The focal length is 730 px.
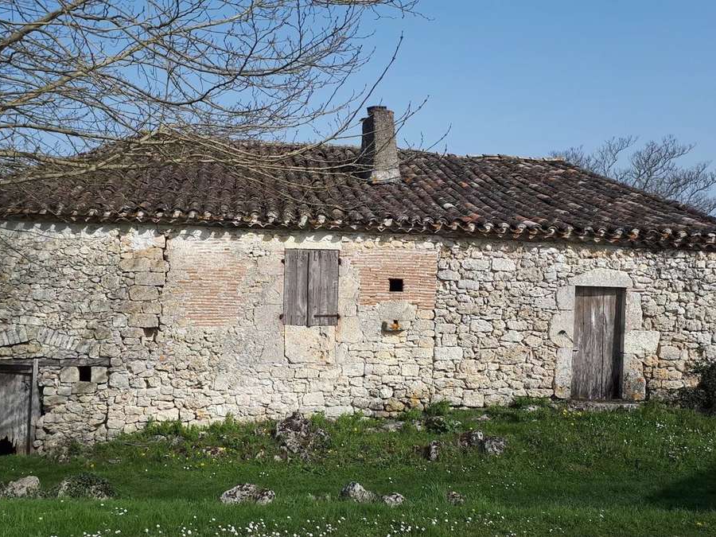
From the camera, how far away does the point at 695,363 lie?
11046 mm

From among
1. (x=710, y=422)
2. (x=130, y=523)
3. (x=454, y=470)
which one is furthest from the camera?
(x=710, y=422)

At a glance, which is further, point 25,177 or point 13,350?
point 13,350

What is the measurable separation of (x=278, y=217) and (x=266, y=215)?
0.53 ft

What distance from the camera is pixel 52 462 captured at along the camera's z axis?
8.90m

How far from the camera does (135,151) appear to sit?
6.17 meters

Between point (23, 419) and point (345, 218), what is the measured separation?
5079 millimetres

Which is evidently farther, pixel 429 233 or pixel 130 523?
pixel 429 233

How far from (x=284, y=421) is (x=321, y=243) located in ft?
8.11

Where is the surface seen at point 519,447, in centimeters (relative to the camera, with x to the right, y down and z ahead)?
(198, 220, 909)

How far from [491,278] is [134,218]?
5.03 metres

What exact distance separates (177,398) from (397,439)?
3.01 metres

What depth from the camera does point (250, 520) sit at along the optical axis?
5.46 meters

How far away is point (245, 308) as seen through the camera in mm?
10045

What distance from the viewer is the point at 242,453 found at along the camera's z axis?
8931 millimetres

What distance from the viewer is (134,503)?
598 centimetres

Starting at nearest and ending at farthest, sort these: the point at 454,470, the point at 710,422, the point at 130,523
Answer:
the point at 130,523 < the point at 454,470 < the point at 710,422

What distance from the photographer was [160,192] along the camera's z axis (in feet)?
33.8

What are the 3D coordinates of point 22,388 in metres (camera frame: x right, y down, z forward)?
(-4.47, 1.60, 9.63)

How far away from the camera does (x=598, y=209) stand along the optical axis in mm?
11651

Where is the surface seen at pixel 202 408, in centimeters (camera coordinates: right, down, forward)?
(-211, 190, 991)

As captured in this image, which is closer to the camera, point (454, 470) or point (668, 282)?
point (454, 470)

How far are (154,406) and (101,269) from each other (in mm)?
1979
